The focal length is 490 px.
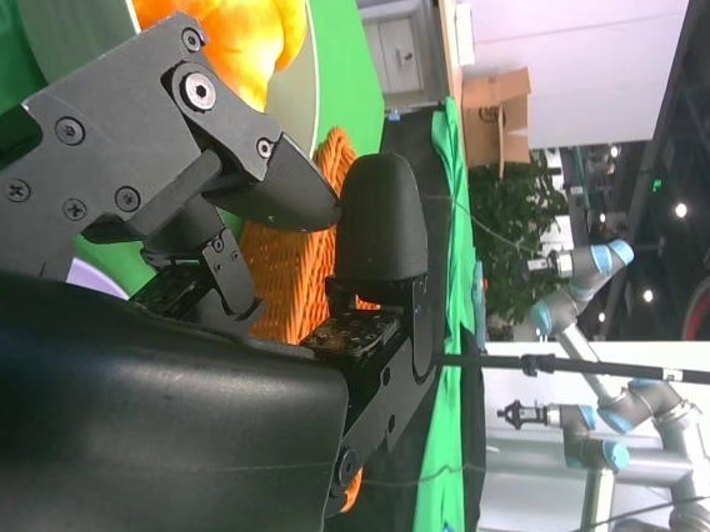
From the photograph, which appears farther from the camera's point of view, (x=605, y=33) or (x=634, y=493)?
(x=605, y=33)

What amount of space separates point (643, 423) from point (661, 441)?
0.07 m

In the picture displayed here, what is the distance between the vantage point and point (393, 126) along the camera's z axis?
1396 millimetres

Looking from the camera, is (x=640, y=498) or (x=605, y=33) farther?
(x=605, y=33)

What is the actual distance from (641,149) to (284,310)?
20.797ft

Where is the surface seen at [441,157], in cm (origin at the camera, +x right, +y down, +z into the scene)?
(23.4, -29.2, 130.8)

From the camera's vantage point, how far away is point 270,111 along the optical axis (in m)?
0.35

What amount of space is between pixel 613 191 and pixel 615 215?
283mm

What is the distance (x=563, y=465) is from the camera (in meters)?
1.61

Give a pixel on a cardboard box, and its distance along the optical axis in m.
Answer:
(498, 108), 2.433 m

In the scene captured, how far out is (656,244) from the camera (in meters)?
5.59

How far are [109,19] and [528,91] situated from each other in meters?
2.58

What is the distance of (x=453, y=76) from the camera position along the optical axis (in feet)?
6.86

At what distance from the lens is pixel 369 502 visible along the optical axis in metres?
0.85

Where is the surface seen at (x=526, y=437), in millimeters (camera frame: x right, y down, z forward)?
(582, 583, 1641)

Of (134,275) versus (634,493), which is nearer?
(134,275)

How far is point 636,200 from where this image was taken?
5.66 meters

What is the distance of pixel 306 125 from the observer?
0.33 m

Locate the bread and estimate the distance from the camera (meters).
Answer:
(216, 16), 0.217 meters
